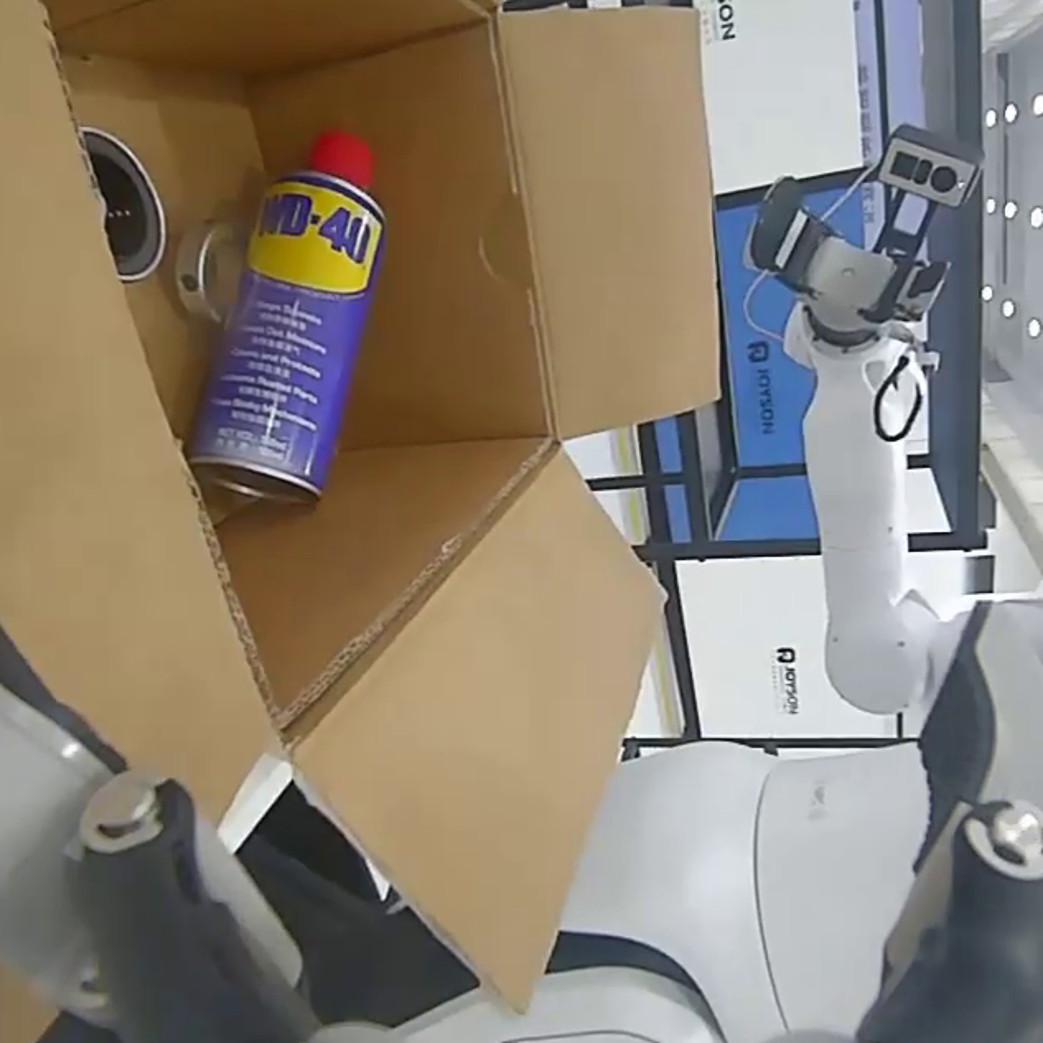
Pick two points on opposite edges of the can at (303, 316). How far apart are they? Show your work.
Real size ≈ 6.1 cm
Opposite edges: (237, 297), (362, 334)
Size in pixels = √((362 - 237)² + (334 - 297)²) = 130 px
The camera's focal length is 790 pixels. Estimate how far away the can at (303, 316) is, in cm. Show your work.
Depth = focal length × real size / size in pixels = 790 × 6.1 / 130 = 37.1 cm
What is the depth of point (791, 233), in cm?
54.2
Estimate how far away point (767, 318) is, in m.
2.950
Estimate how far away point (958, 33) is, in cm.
77.1
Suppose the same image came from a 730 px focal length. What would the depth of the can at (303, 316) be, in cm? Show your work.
Depth = focal length × real size / size in pixels = 730 × 6.1 / 130 = 34.3 cm
